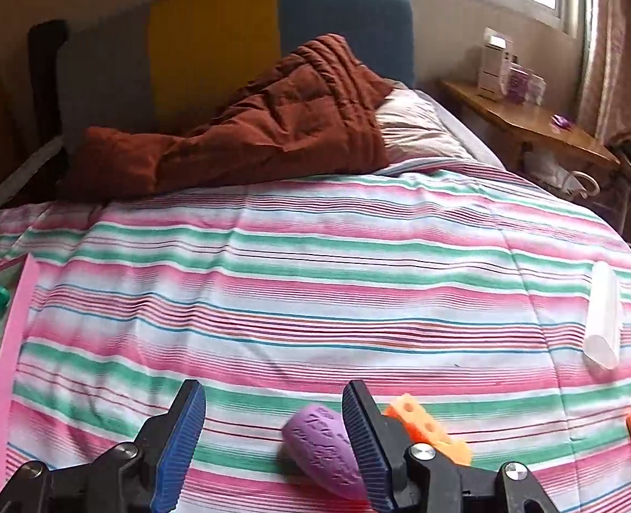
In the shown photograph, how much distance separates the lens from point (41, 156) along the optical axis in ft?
2.486

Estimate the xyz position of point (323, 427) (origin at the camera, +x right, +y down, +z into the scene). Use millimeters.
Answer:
(7, 103, 184)

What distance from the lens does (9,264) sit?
11.15 inches

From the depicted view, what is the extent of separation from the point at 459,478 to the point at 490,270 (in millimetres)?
314

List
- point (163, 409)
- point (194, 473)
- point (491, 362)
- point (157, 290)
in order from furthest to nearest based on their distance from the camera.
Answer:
point (157, 290) → point (491, 362) → point (163, 409) → point (194, 473)

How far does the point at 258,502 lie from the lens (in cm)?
16.2

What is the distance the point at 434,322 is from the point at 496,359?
0.222 feet

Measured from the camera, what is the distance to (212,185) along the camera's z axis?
43.2cm

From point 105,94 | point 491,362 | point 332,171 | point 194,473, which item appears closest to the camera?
point 194,473

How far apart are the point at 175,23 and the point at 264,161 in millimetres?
703

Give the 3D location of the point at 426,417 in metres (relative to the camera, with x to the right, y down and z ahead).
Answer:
(0.077, 0.103, 0.193)

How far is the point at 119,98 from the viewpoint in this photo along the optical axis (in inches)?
32.14

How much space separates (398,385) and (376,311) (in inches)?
2.87

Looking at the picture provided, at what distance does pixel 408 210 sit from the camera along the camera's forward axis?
407 millimetres

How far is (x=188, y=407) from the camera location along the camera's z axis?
0.092 metres

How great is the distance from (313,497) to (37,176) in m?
1.135

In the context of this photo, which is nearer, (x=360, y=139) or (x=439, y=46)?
(x=360, y=139)

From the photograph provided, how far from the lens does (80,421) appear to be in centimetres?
18.4

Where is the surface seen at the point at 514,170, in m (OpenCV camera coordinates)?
(0.617, -0.278, 0.873)

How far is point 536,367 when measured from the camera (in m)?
0.242

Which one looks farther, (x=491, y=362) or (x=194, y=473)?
(x=491, y=362)

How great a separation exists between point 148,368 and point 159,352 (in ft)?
0.057
